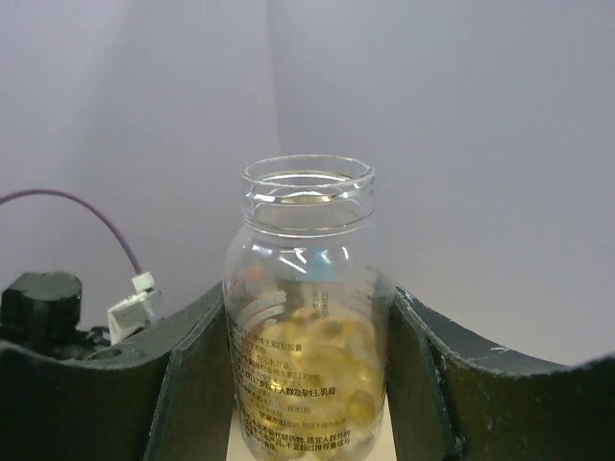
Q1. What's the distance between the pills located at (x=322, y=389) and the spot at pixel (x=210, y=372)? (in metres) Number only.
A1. 0.030

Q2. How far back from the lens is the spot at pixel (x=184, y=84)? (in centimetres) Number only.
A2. 49.6

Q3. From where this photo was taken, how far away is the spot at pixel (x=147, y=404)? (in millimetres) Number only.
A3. 58

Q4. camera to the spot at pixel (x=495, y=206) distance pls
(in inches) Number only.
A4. 21.1

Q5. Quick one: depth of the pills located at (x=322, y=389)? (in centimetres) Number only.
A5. 10.1

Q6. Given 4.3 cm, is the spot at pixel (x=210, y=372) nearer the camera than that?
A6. nope

